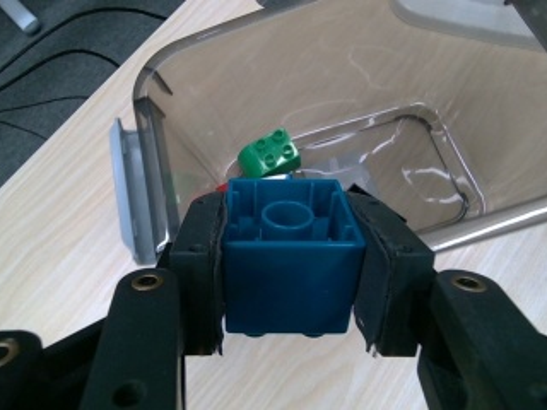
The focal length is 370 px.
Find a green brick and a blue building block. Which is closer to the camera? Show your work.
Green brick: at (272, 152), depth ≈ 30.6 cm
Blue building block: at (289, 257), depth ≈ 8.6 cm
Compare the depths: 8.6 < 30.6
Closer: blue building block
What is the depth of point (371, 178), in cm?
30.8
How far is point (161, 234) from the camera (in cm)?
18.8
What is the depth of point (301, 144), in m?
0.328
